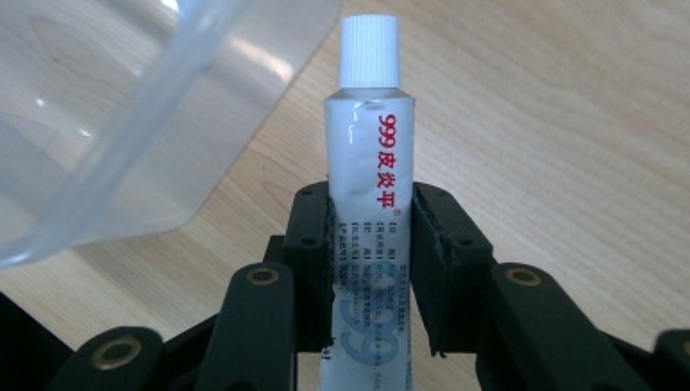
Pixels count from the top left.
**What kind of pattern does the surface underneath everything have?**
It has a pale wood-grain pattern.

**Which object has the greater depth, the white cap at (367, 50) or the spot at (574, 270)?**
The spot at (574, 270).

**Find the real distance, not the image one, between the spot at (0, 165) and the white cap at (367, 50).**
~0.234 m.

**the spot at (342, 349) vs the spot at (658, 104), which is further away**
The spot at (658, 104).

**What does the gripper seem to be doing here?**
It seems to be gripping a small tube between its two jaws, perhaps to pick it up or move it.

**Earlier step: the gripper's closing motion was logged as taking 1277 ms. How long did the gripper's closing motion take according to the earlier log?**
The closing motion was logged as taking 1277 ms.

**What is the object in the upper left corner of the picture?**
A clear plastic container

